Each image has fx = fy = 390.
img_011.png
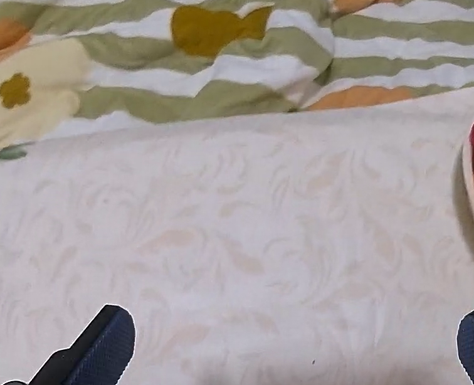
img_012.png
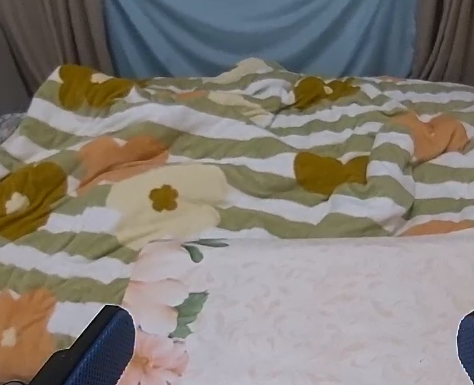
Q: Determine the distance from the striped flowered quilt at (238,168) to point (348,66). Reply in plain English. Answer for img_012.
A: Approximately 942 mm.
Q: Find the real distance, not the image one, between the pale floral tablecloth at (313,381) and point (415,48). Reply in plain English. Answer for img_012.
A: I get 1444 mm.
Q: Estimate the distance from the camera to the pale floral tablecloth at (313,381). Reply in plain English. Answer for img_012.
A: About 335 mm.
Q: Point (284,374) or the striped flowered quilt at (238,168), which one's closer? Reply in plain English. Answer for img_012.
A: Point (284,374) is closer.
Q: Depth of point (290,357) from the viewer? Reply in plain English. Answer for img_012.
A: About 360 mm.
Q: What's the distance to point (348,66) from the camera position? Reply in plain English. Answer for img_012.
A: Roughly 1550 mm.
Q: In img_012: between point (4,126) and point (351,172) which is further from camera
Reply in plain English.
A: Point (4,126) sits farther back.
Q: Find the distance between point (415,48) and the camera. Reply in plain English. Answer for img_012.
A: Depth: 1372 mm.
